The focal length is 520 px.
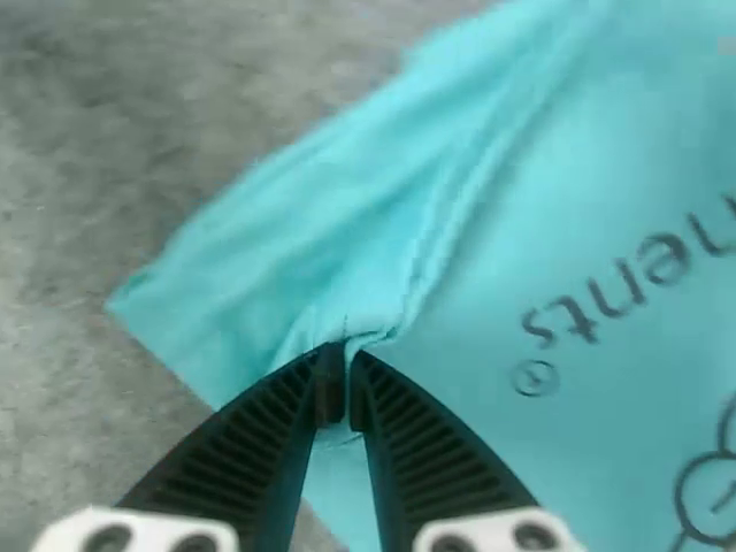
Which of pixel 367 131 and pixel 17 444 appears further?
pixel 17 444

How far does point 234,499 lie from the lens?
82mm

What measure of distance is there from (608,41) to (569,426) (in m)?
0.105

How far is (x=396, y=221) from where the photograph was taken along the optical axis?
13.9 centimetres

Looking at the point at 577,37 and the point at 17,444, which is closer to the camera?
the point at 577,37

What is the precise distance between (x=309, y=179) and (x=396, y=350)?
53 mm

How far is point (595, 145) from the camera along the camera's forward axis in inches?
5.38

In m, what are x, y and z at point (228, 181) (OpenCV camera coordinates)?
(-0.041, -0.026, 0.142)

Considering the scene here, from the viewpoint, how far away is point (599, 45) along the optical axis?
130 mm

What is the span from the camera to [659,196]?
140 mm

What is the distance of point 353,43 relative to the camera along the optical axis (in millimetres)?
135

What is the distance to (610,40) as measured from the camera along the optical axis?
0.130 metres

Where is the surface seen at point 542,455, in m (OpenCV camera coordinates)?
(0.049, 0.053, 0.155)

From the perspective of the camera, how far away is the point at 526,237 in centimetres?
14.2

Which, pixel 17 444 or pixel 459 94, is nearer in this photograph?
pixel 459 94

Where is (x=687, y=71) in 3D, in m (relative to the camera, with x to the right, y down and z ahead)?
(0.080, -0.053, 0.134)

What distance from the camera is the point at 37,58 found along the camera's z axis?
13.4 centimetres

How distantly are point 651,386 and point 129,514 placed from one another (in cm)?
13.9

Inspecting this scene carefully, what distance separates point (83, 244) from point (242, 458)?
0.090 metres

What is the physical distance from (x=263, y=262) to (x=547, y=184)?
7.9 cm

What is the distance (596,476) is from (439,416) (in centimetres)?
8.1
